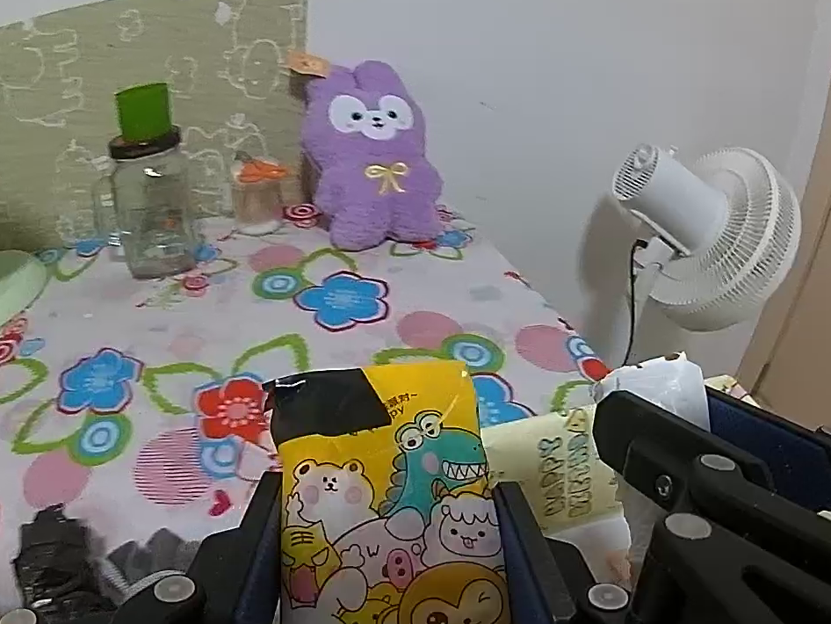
In distance from the camera, the yellow cartoon-printed soft pack compared with the purple plush bunny is closer.
The purple plush bunny is the target; the vertical direction the yellow cartoon-printed soft pack needs to travel in the image is up.
